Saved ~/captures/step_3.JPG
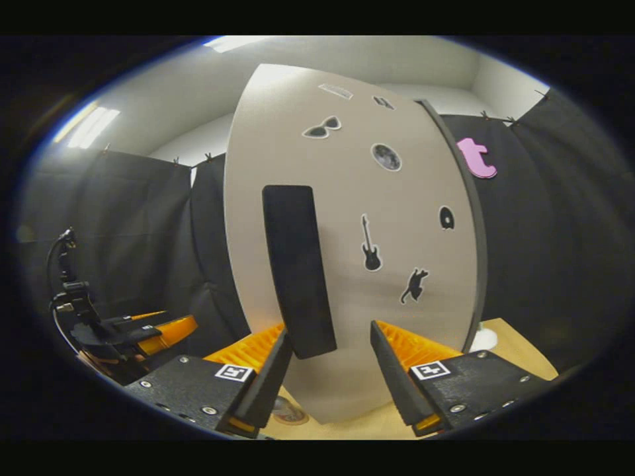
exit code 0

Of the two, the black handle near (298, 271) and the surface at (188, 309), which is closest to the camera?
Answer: The black handle near (298, 271)
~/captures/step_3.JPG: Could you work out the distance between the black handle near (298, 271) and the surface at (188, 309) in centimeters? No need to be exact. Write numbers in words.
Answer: Ninety-four centimetres
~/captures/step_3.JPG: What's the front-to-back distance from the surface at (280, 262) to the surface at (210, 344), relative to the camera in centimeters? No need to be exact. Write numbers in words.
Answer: Sixty-six centimetres
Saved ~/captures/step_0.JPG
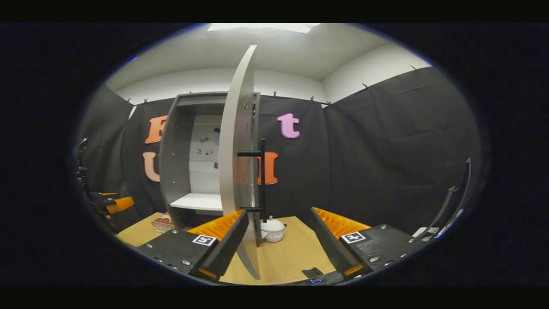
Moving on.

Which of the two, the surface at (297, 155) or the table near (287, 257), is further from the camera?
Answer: The surface at (297, 155)
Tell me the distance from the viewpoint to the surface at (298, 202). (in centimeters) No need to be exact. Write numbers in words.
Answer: One hundred seven centimetres
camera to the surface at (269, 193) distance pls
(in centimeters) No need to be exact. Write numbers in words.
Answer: One hundred two centimetres
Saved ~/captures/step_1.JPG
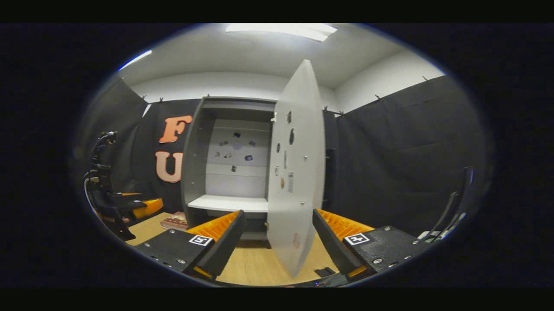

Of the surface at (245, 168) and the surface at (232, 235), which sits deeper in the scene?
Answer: The surface at (245, 168)
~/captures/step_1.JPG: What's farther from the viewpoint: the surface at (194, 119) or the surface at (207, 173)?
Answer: The surface at (207, 173)
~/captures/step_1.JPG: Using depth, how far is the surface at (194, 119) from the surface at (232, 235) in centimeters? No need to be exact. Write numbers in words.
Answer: Fifty-six centimetres
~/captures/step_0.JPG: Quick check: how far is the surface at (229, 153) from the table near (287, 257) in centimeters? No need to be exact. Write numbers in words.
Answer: Sixty-one centimetres
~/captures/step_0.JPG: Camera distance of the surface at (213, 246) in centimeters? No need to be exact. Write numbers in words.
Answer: Six centimetres
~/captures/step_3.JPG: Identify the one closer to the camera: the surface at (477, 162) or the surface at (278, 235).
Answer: The surface at (278, 235)
